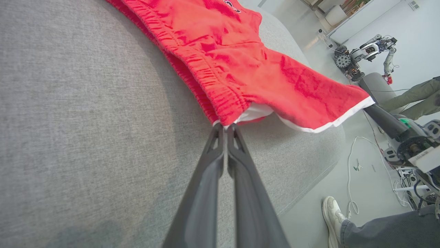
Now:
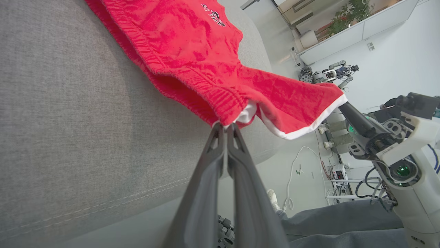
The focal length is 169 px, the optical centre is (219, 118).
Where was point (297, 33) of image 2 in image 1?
[320, 13]
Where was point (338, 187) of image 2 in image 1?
[406, 176]
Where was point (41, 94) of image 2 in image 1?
[67, 214]
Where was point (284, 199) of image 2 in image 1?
[347, 204]
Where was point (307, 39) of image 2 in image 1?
[333, 15]
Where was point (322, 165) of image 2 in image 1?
[383, 153]
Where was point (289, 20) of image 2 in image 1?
[309, 1]
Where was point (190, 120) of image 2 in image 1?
hidden
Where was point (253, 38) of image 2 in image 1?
[283, 38]
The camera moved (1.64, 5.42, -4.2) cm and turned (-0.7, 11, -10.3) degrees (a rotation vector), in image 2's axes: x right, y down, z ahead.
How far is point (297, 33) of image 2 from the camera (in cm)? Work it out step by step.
Match in image 1: (320, 13)
Lens distortion: small
Without the rotation = (320, 13) rotated by (0.7, -11, 10.3) degrees = (296, 36)
Parallax in y = 36 - 33 = 3 px, too small to triangulate
Estimated depth ≈ 403.8 cm
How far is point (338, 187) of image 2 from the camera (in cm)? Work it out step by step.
Match in image 1: (406, 176)
Lens distortion: too large to triangulate
Estimated depth ≈ 251.0 cm
